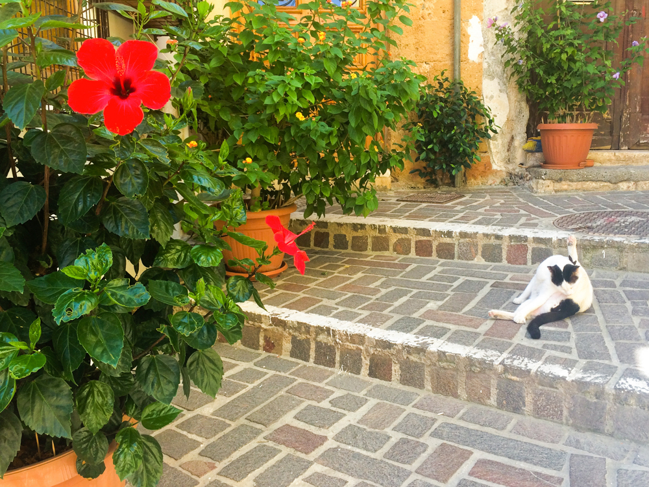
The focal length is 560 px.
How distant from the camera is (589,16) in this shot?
19.8 feet

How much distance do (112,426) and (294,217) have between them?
389 cm

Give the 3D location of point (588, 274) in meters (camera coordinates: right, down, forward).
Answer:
(1.80, 0.21, 3.83)

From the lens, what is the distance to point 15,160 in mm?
1306

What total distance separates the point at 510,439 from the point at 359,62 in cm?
473

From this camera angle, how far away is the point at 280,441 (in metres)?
2.39

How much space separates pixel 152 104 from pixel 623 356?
94.9 inches

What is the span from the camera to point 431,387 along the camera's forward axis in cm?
278

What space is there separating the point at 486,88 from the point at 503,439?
5.07 metres

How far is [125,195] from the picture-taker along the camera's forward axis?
114 centimetres

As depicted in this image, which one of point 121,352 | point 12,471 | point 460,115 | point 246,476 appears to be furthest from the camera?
point 460,115

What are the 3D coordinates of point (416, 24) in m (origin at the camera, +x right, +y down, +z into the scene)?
(1.06, -2.51, 6.45)

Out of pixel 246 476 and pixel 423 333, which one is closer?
pixel 246 476

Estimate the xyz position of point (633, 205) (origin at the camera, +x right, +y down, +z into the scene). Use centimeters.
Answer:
(275, -34, 498)

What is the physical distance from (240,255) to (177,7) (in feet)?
9.61

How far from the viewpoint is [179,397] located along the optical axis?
9.40 ft

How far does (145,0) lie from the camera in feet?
11.4

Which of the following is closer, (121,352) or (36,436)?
(121,352)

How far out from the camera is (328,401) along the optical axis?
2721mm

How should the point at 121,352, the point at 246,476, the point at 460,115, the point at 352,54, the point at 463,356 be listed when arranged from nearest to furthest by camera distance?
the point at 121,352, the point at 246,476, the point at 463,356, the point at 352,54, the point at 460,115

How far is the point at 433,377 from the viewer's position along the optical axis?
2770mm

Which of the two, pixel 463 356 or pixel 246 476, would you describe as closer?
pixel 246 476

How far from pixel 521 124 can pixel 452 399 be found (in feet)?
15.8
